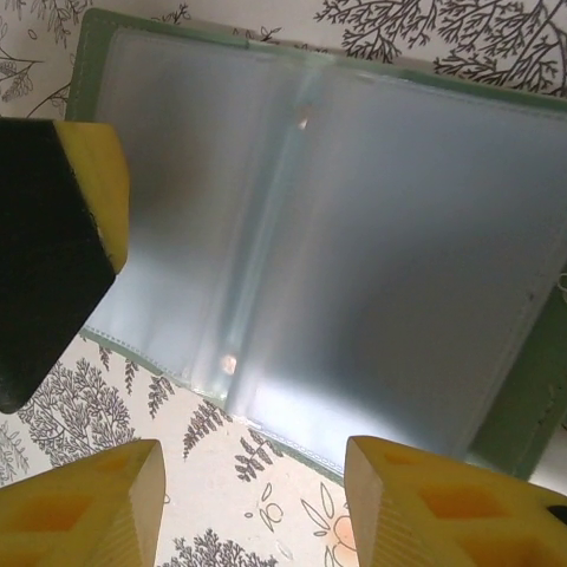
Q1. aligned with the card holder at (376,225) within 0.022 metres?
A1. No.

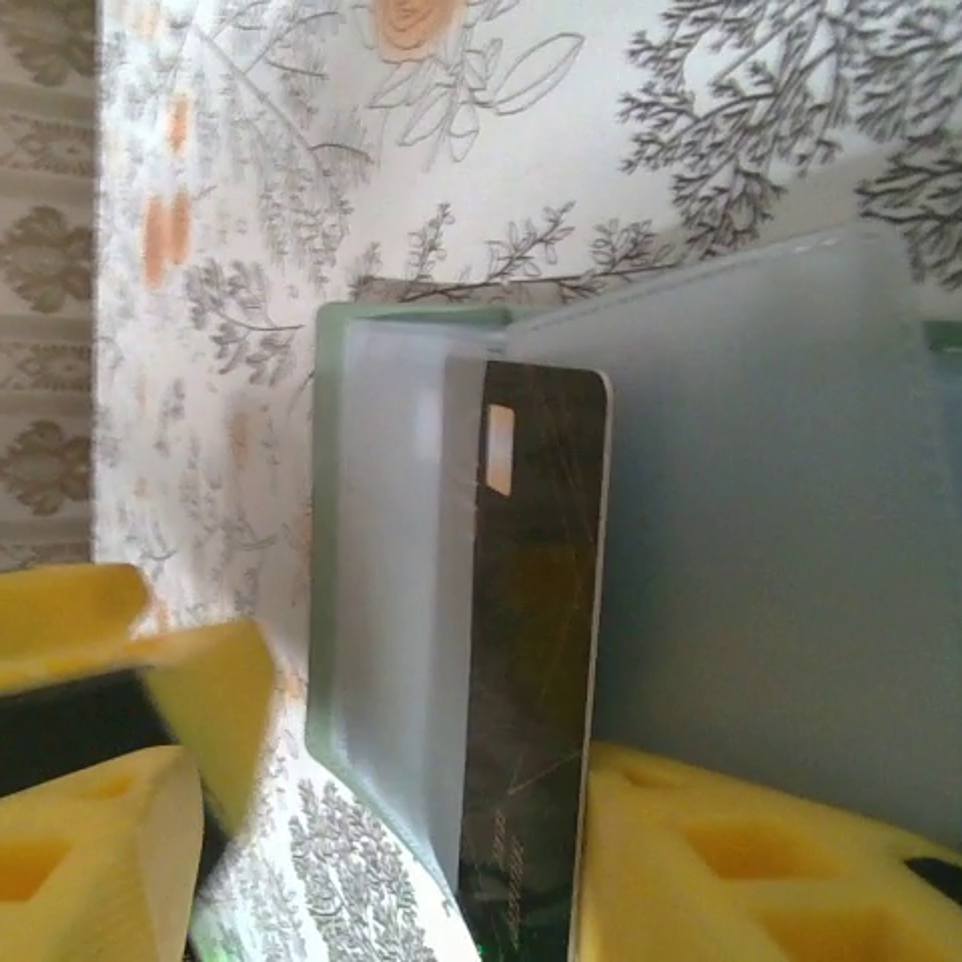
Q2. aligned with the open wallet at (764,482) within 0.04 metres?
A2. No.

